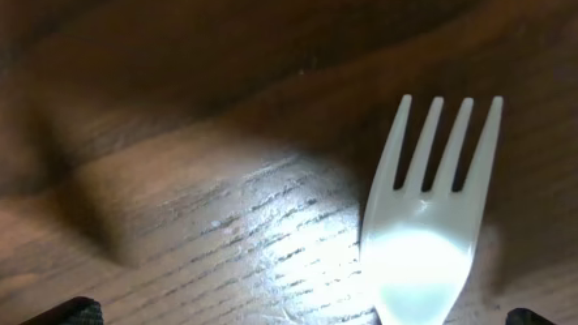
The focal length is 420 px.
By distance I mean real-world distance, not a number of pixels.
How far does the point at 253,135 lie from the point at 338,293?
4.6 centimetres

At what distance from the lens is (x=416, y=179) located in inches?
3.62

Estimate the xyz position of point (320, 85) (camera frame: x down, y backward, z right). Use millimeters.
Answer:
(-16, -88, 7)

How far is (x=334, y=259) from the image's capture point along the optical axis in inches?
4.05

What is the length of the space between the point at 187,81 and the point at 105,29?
0.063ft

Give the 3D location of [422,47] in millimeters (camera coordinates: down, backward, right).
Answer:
(-23, -84, 26)

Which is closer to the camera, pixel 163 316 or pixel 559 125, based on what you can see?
pixel 559 125

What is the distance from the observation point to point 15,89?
0.311 feet

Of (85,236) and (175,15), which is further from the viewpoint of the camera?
(85,236)

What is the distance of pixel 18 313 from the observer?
11.9 centimetres

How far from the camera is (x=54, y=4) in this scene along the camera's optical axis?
0.087m

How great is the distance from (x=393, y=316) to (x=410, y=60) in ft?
0.195

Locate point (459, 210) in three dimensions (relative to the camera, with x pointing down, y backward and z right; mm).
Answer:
(11, -91, 37)

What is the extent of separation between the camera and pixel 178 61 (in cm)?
8.9

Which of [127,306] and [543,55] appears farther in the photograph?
[127,306]

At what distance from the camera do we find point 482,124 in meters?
0.088

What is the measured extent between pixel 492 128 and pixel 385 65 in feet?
0.086

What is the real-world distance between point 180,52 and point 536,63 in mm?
71

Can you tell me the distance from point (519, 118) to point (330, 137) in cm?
3.9

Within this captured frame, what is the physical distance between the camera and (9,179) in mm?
103

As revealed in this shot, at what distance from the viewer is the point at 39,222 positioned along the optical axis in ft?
0.351
